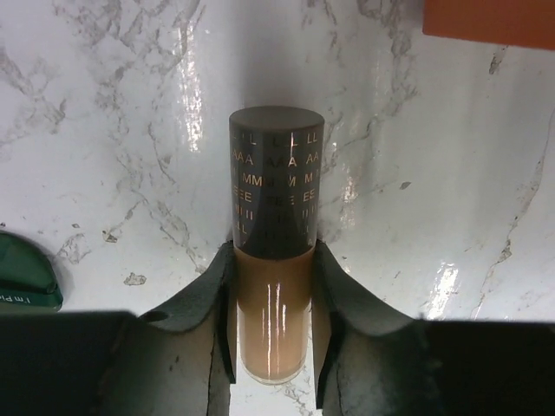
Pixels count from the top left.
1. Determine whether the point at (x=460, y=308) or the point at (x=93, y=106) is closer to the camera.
the point at (x=93, y=106)
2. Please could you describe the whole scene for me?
Two dark gripper fingers hold a peach-coloured tube with a dark cap covered in repeated letters. Beneath it is a shiny white surface with grey marbling. Part of a dark green item shows at the left edge, and part of an orange-brown object shows in the top right corner.
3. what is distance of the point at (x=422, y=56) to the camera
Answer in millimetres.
approx. 113 mm
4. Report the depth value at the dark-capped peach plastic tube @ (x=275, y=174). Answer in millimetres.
approx. 106 mm
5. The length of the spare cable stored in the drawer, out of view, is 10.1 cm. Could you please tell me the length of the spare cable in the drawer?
10.1 cm
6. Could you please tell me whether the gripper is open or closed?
Closed around an object
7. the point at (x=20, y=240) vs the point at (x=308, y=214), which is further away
the point at (x=20, y=240)
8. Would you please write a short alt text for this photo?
A gripper holds a peach tube with a dark, lettered cap above a white marbled surface.
